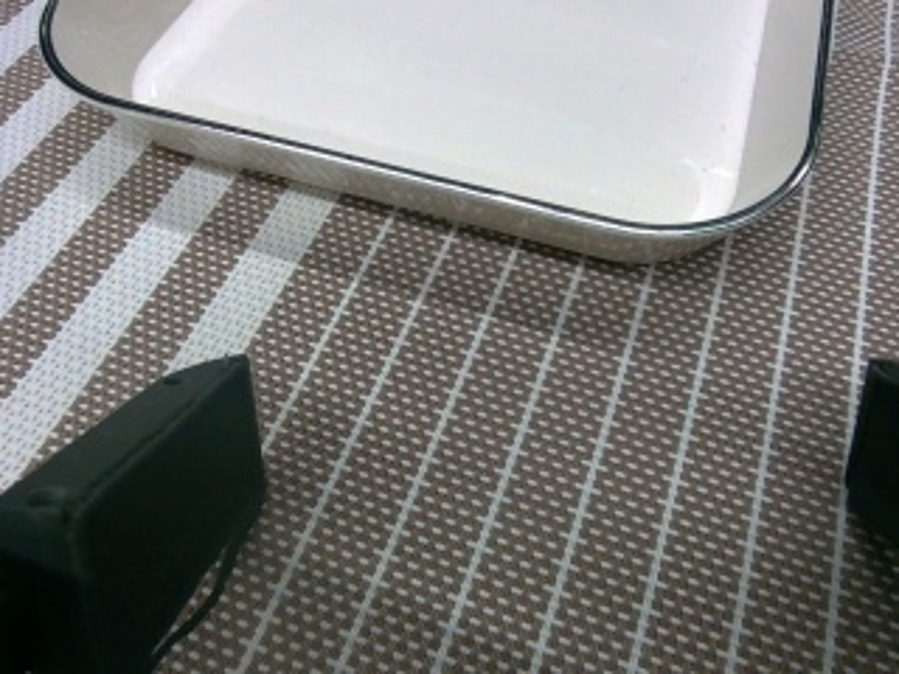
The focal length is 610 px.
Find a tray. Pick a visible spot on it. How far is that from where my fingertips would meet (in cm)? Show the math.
Where the fingertips would meet: pixel (547, 372), depth: about 11.2 cm
Tray: pixel (596, 127), depth: about 12.9 cm
Ahead = object depth - fingertip depth = 12.9 - 11.2 = 1.7 cm
Right of the fingertips: about 1.2 cm
Down from the fingertips: about -5.1 cm
Straight-line distance = sqrt(ahead^2 + right^2 + down^2) = sqrt(1.7^2 + 1.2^2 + (-5.1)^2) = 5.5 cm
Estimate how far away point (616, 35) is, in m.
0.143
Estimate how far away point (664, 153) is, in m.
0.126
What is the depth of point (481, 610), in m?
0.087
